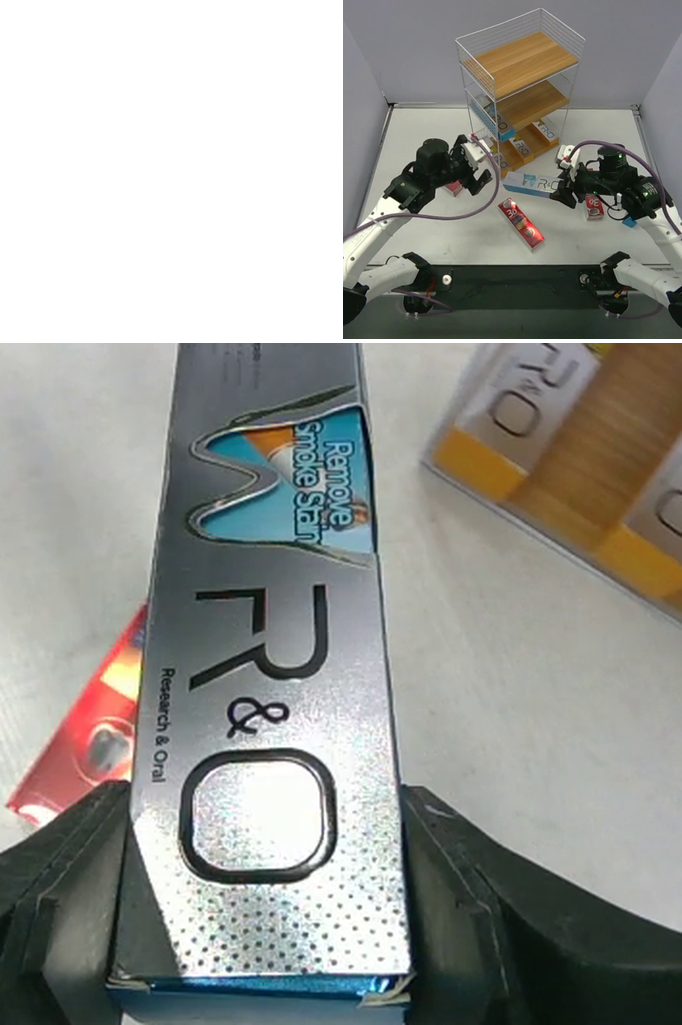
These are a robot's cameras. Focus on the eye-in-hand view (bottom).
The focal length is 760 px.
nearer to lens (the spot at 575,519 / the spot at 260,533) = The spot at 260,533
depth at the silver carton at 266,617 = 14.7 cm
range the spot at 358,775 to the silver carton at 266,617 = 3.8 cm
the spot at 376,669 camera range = 14.1 cm
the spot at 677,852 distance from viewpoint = 43.5 cm
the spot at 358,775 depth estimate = 13.0 cm
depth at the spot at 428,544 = 45.0 cm
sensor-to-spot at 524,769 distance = 43.1 cm
